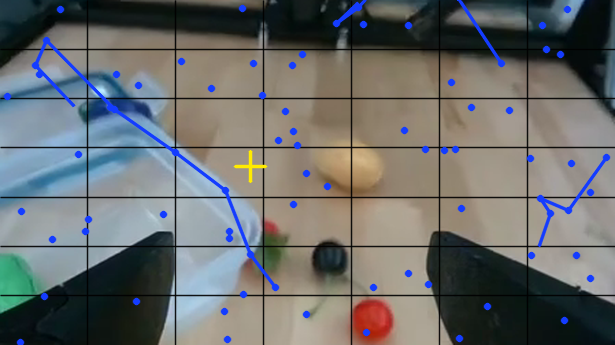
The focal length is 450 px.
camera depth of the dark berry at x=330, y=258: 30 centimeters
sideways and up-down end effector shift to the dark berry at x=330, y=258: 4 centimeters to the right; 10 centimeters down
